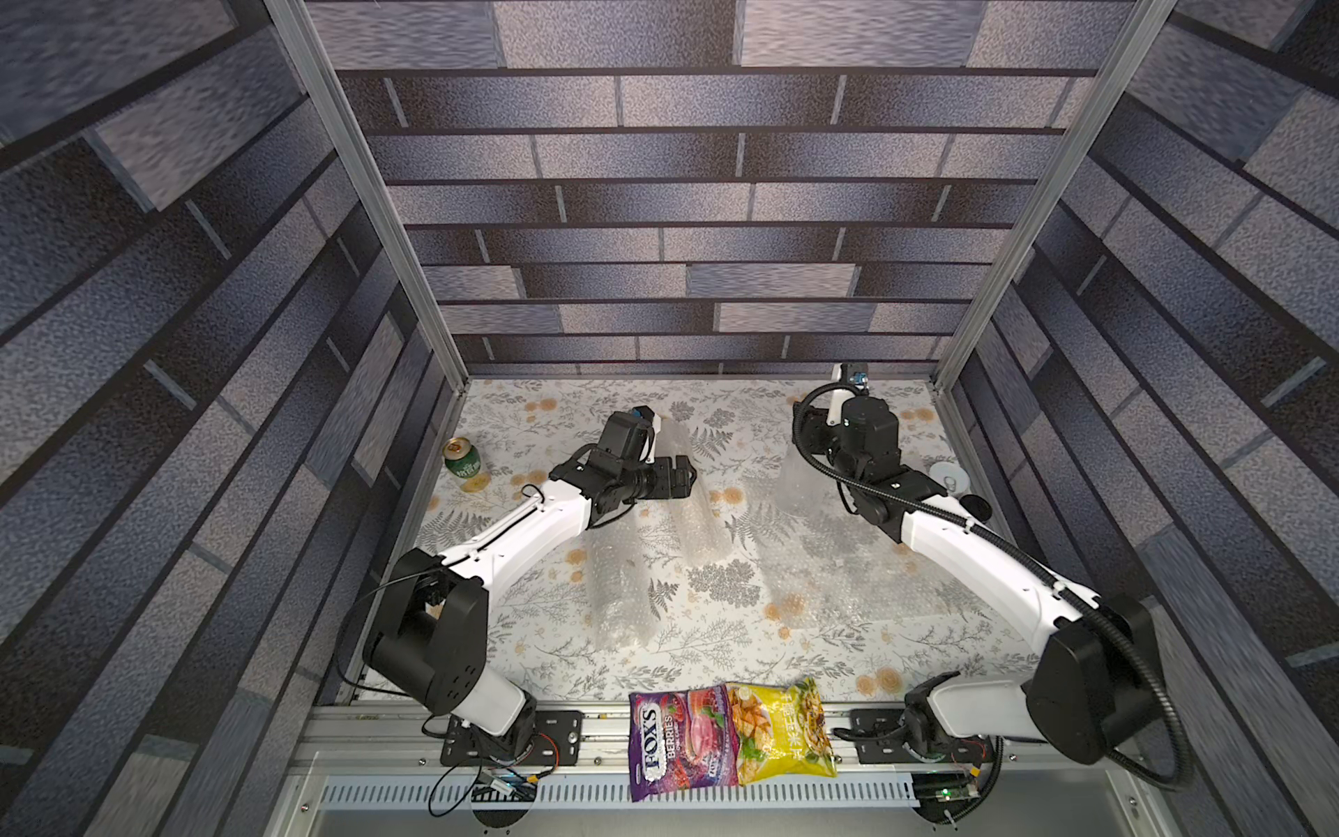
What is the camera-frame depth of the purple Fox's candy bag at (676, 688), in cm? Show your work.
True size ≈ 14.9 cm
Edge pixels: (629, 692), (724, 683)
Apparent size = √((724 - 629)² + (692 - 683)²) = 95 px
Focal length ≈ 510 px
Distance = focal length · true size / apparent size = 510 · 14.9 / 95 = 80.0 cm
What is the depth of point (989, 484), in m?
1.105
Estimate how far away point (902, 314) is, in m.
1.147
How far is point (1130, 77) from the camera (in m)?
0.754
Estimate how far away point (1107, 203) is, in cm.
79.4
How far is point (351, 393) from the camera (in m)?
0.865
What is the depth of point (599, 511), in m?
0.638
